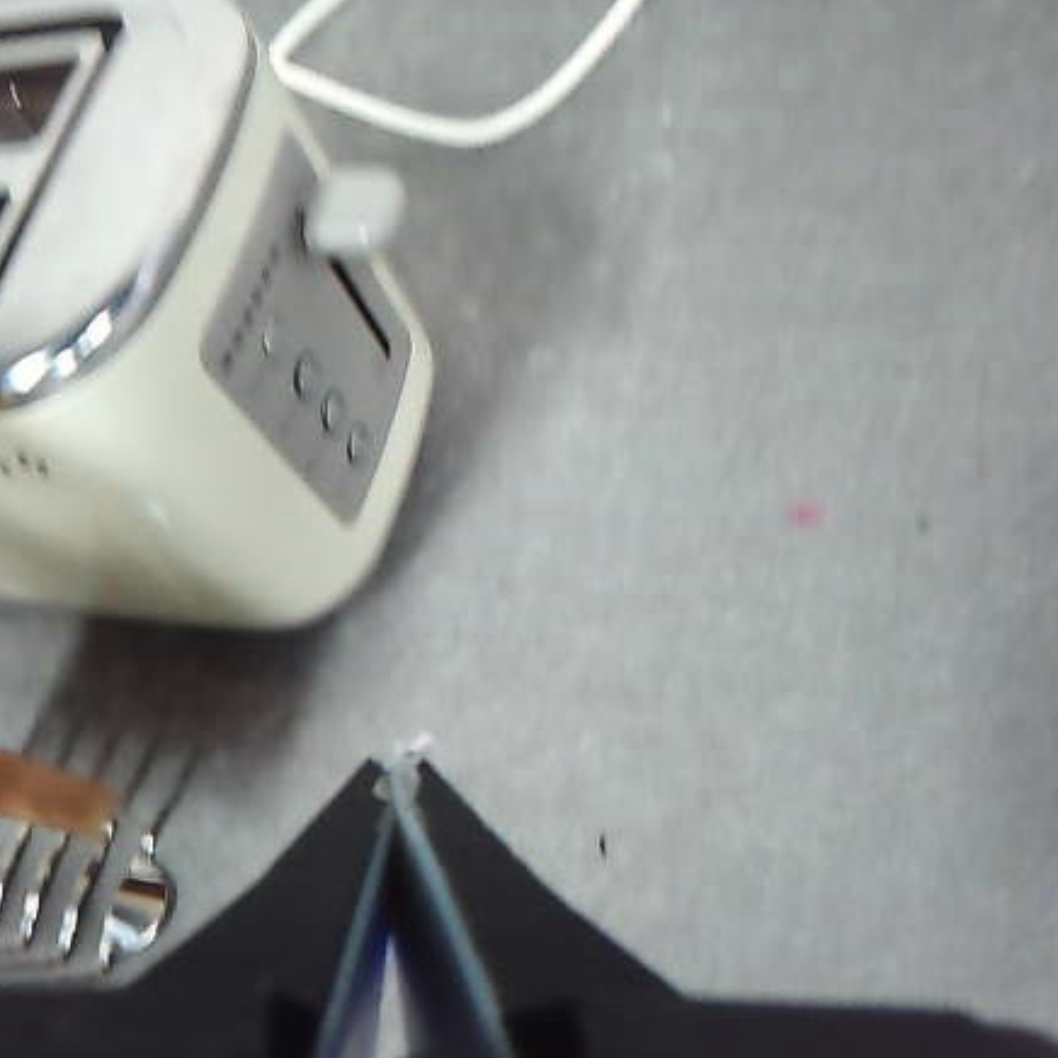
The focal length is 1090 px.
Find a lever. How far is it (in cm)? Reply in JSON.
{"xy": [355, 212], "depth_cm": 32.3}
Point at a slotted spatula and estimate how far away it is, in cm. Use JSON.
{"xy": [40, 879], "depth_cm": 42.5}
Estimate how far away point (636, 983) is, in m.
0.083
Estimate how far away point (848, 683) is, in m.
0.352
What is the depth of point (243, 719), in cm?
42.4
